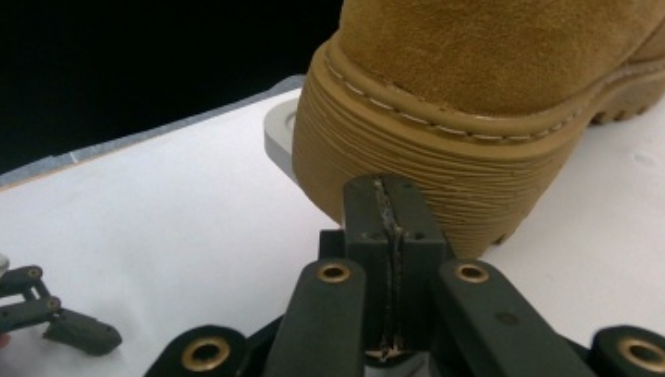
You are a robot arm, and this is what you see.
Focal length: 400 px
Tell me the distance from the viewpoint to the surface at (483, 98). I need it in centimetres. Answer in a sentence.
The depth of the surface at (483, 98) is 10.1 cm.
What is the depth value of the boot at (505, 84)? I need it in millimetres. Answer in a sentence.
The range from the camera to the boot at (505, 84) is 99 mm.
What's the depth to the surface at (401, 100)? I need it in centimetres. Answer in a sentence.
The camera is separated from the surface at (401, 100) by 10.5 cm.
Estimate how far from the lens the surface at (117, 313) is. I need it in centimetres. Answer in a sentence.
Relative to the camera, the surface at (117, 313) sits at a depth of 29.1 cm.
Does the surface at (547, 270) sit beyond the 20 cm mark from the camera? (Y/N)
N
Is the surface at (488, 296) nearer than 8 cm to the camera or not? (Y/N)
Y
